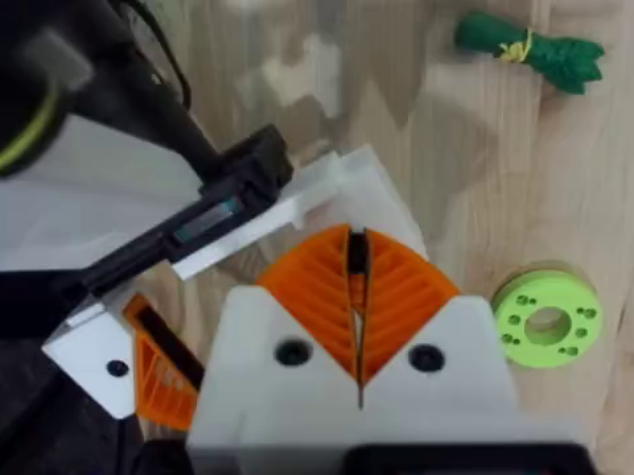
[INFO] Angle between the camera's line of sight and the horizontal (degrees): 65 degrees
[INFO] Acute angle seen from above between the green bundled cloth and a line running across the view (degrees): 11 degrees
